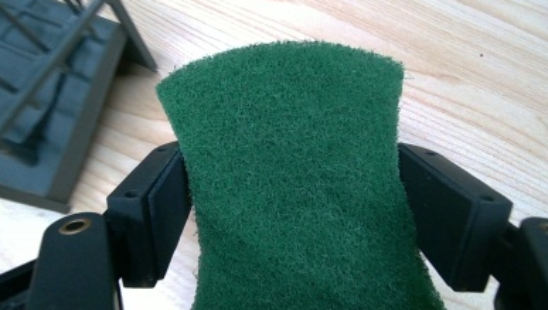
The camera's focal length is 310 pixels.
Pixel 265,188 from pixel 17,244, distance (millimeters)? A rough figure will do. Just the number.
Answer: 149
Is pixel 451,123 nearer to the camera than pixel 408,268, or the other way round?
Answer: pixel 408,268
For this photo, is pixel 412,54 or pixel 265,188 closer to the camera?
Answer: pixel 265,188
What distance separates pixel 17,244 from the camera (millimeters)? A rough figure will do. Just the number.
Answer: 150
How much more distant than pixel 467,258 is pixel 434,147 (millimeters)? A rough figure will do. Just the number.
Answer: 98
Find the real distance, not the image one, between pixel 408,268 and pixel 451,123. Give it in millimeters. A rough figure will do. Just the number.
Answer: 122
